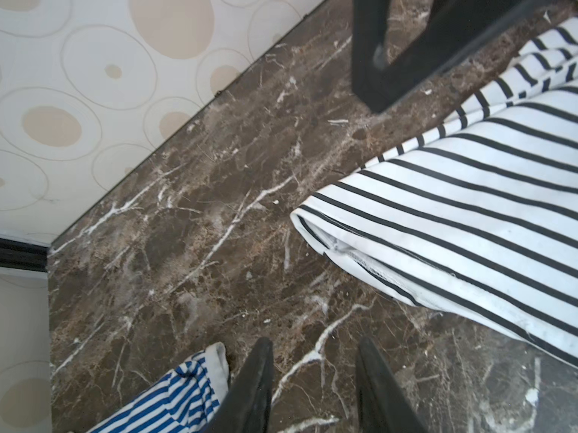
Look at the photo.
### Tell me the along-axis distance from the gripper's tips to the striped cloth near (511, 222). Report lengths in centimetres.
10.9

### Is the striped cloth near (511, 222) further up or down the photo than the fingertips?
up

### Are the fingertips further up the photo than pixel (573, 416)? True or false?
true

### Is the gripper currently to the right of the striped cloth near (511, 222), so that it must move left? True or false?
false

